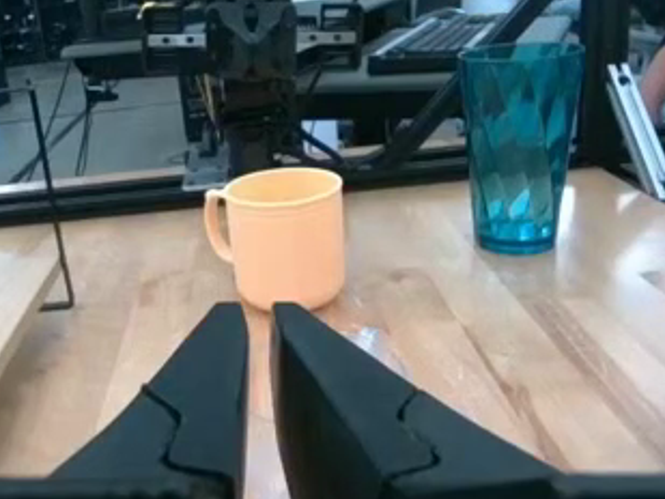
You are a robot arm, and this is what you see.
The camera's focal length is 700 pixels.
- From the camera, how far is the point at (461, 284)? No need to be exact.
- About 22 in
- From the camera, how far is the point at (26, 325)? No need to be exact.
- About 17 in
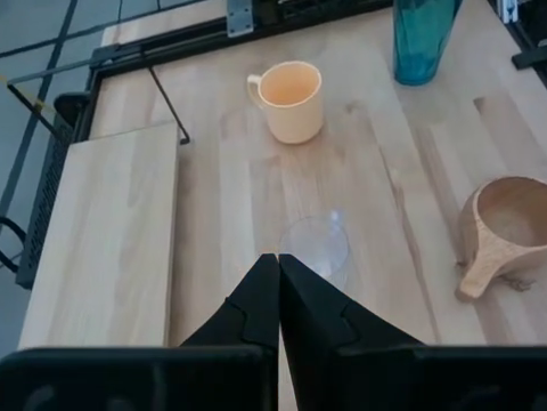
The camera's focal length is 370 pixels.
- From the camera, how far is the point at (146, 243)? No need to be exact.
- About 18 in
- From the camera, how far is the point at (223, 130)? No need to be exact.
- About 24 in
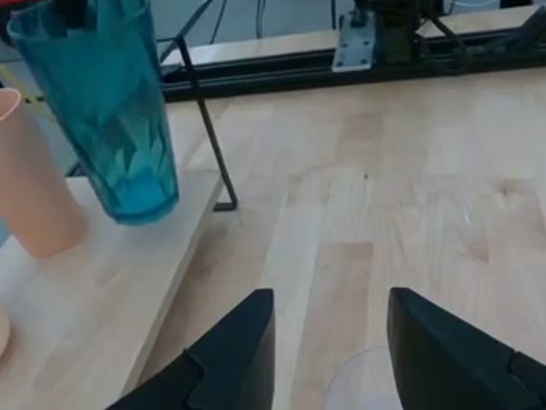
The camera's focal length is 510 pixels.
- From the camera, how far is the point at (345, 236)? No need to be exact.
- About 18 in
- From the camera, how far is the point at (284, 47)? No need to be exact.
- About 30 in
